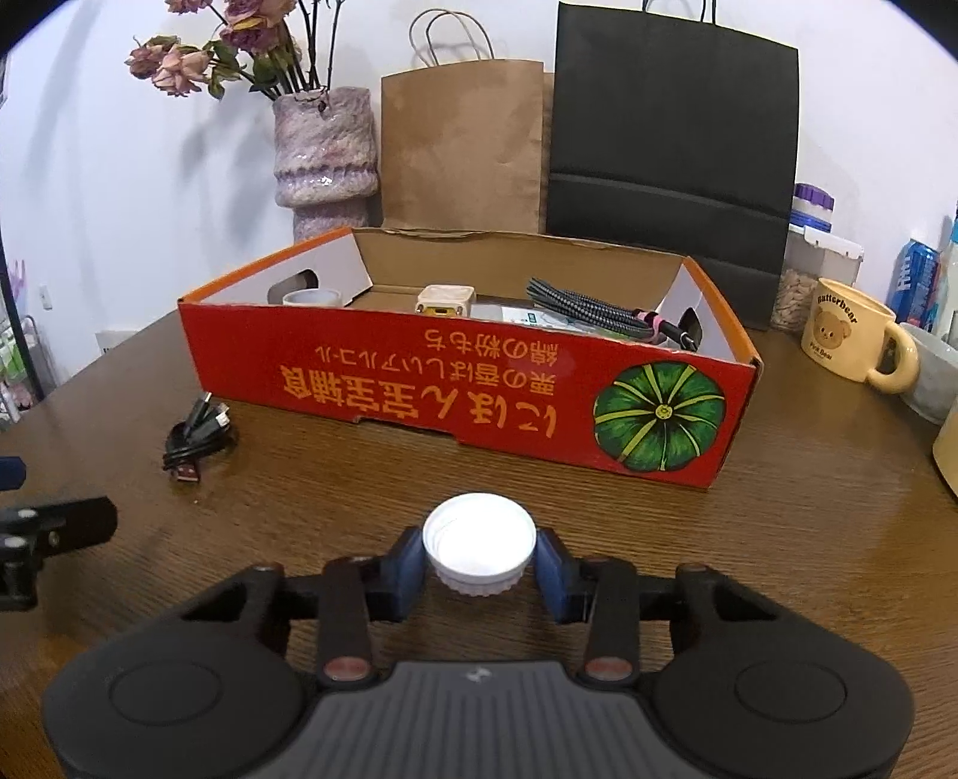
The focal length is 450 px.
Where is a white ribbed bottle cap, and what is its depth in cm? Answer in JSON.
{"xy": [479, 546], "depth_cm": 14.3}
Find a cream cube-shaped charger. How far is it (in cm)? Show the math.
Pixel: (443, 301)
Edges: (417, 299), (473, 302)
Apparent size = sqrt((473 - 417)**2 + (302 - 299)**2) = 56 px
Actual size ~ 4.2 cm
Depth = focal length * actual size / apparent size = 450 * 4.2 / 56 = 33.8 cm
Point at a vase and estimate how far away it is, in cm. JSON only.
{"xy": [327, 161], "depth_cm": 42.4}
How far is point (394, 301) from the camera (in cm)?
41.5
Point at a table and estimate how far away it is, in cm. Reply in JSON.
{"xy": [779, 539], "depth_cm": 17.5}
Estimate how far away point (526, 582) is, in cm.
15.0
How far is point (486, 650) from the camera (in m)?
0.14
